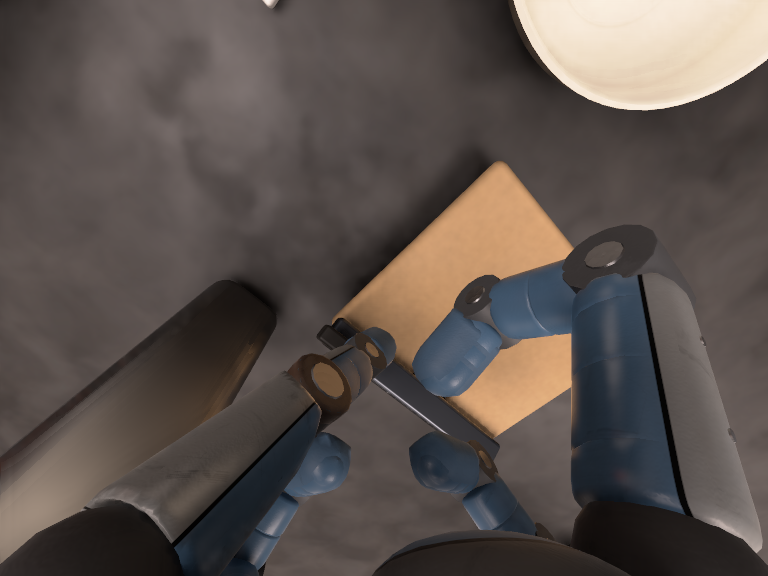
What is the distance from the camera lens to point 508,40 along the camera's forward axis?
164 mm

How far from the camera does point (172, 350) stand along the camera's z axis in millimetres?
139

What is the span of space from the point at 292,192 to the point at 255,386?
156 mm

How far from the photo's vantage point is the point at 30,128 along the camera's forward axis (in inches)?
6.96

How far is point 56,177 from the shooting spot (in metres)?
0.187

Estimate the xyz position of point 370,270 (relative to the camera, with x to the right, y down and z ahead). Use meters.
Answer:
(-0.009, -0.012, 0.214)

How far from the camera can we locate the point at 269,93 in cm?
17.2

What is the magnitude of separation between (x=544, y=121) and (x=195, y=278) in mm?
238

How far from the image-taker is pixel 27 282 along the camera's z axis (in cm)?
21.3

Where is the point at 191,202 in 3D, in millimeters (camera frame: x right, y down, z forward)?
(-118, -52, 194)

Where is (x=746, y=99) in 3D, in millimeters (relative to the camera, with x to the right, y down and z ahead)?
(203, -105, 177)

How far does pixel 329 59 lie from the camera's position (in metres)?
0.166

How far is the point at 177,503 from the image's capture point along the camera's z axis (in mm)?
49

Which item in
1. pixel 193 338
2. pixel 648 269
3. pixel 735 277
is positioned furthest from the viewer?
pixel 735 277

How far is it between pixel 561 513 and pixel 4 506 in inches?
16.08

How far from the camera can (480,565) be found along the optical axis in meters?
0.028

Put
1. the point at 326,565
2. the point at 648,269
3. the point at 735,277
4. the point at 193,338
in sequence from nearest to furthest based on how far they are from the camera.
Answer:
the point at 648,269, the point at 193,338, the point at 735,277, the point at 326,565

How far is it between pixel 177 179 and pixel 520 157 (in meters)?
0.204

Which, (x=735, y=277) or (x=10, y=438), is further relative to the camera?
(x=10, y=438)

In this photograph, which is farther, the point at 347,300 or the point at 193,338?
the point at 347,300

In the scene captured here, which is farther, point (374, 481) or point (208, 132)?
point (374, 481)

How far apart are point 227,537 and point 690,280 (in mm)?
297

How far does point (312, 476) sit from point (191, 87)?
7.95 inches
